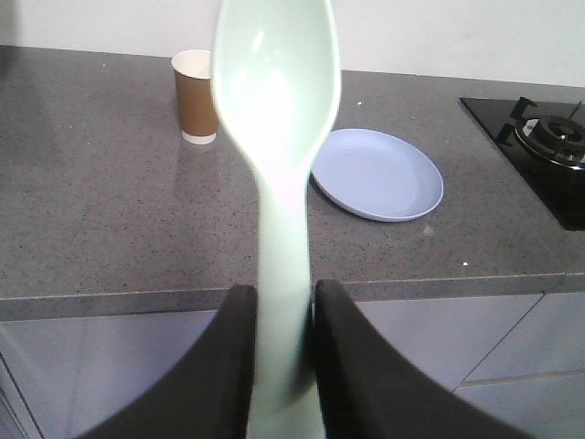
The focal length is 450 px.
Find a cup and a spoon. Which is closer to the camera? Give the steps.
Cup: at (192, 64), depth ≈ 71.2 cm
Spoon: at (275, 64), depth ≈ 14.4 cm
Depths: 14.4 < 71.2
Answer: spoon
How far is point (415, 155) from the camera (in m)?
0.727
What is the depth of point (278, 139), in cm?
10.9
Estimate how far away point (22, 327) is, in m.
0.548
